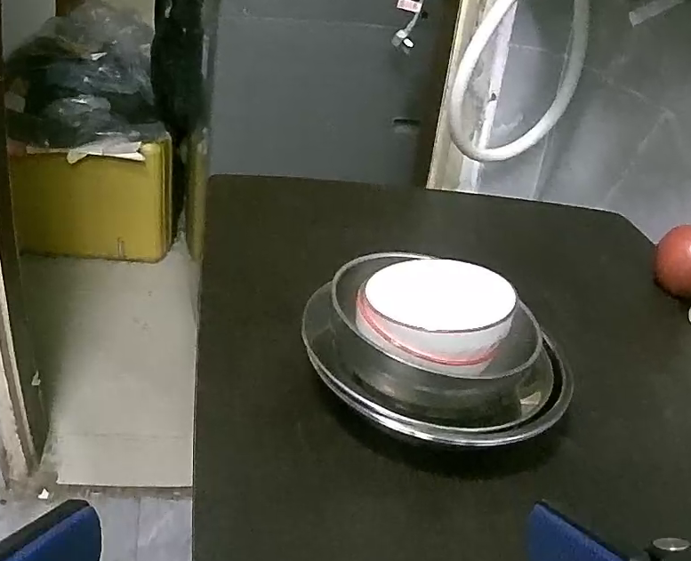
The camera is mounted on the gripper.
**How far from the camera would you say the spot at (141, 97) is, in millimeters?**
~1669 mm

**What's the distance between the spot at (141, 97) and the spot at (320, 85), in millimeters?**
~671 mm

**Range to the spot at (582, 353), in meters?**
~0.475 m

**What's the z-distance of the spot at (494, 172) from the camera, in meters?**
~0.976 m

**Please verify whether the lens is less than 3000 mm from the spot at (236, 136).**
yep

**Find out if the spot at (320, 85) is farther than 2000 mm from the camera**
nope

